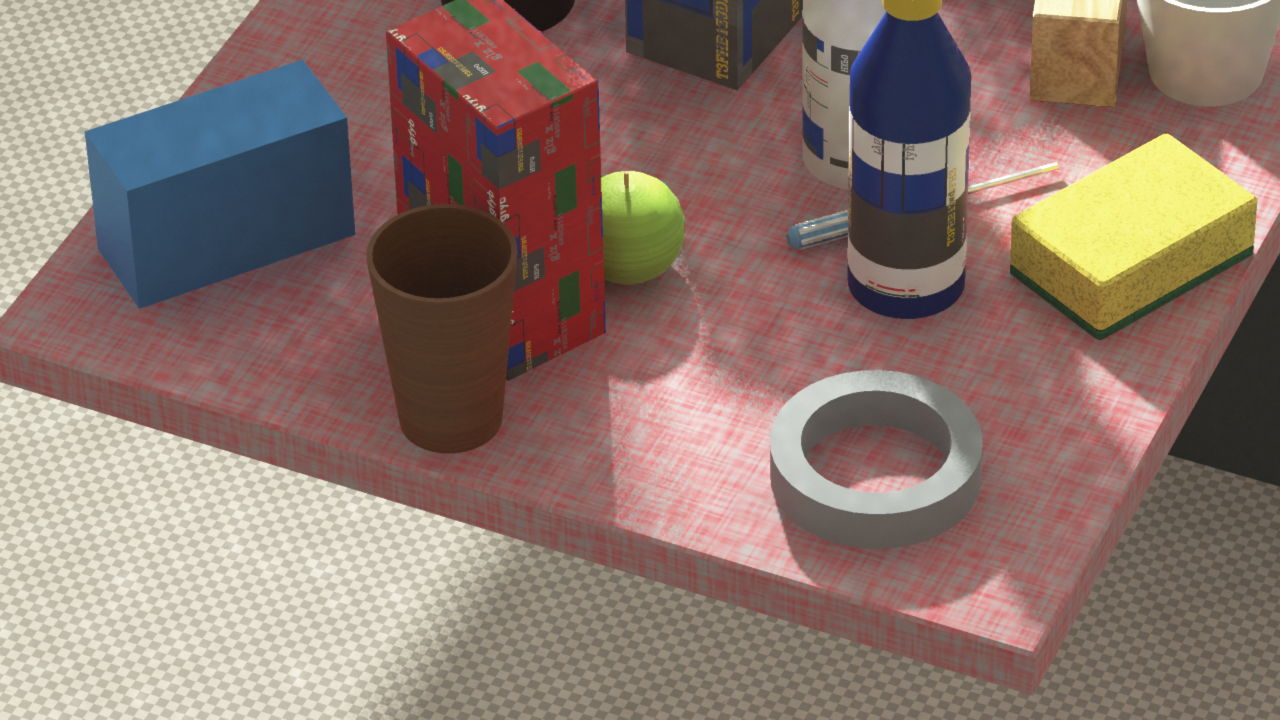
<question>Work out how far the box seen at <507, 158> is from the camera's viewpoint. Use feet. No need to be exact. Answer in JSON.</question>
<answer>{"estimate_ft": 9}</answer>
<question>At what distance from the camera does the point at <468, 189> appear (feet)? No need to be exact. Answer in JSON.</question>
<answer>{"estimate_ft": 9}</answer>
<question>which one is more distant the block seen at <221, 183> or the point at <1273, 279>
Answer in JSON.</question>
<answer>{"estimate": "point at <1273, 279>"}</answer>
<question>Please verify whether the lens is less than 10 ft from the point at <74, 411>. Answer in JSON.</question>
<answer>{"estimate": false}</answer>
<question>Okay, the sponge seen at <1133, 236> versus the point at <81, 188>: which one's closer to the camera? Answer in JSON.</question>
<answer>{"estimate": "sponge seen at <1133, 236>"}</answer>
